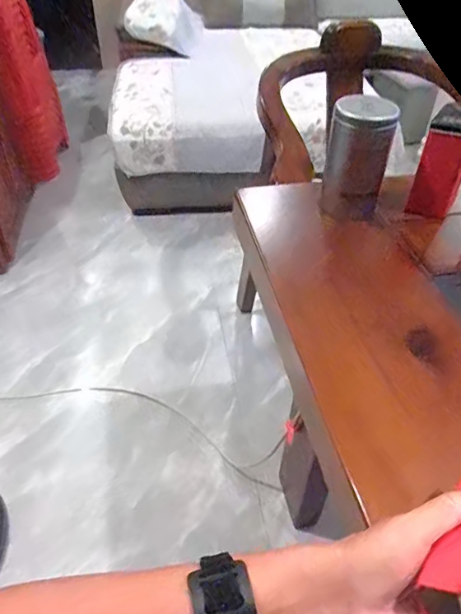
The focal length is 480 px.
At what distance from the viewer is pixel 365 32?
123.6 cm

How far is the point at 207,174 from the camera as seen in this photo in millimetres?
2110

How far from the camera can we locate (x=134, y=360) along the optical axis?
139.4 cm

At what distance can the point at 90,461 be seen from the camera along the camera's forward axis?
1.161 m

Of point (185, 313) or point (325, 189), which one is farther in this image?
point (185, 313)

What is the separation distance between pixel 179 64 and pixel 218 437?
1978 mm

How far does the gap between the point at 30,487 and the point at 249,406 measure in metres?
0.570

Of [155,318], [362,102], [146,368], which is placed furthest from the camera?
[155,318]

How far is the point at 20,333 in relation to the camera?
58.37 inches

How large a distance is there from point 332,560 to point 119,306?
1.354 meters

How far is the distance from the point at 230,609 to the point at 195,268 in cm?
149.4

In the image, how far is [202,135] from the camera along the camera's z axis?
1.944 meters

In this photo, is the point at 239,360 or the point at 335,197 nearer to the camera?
the point at 335,197

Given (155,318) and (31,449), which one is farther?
(155,318)

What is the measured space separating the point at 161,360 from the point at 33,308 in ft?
1.727

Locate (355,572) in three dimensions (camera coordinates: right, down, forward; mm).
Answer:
(75, 160, 289)

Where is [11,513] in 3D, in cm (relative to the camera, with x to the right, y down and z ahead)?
(-49.2, 46.4, 107.8)

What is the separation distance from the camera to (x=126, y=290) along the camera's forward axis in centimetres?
165.0

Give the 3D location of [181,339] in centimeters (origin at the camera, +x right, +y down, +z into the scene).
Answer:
(-15.1, 10.0, 148.1)

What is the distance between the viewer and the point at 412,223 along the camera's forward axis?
72.9cm

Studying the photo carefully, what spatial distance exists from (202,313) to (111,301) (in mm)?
309

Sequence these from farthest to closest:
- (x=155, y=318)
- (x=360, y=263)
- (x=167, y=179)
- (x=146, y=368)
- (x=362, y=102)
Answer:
(x=167, y=179), (x=155, y=318), (x=146, y=368), (x=360, y=263), (x=362, y=102)

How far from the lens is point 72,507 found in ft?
3.585
